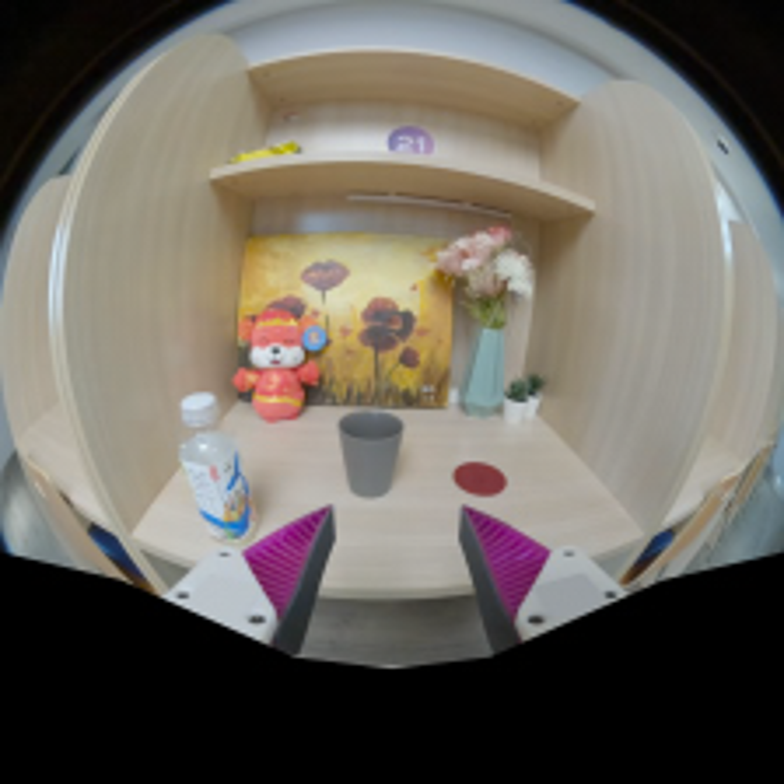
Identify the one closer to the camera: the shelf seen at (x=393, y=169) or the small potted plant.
the shelf
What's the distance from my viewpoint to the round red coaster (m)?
0.470m
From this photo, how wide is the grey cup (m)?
0.067m
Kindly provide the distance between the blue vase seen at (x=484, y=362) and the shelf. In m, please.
0.431m
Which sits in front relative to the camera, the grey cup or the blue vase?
the grey cup
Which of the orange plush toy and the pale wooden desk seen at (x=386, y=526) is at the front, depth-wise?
the pale wooden desk
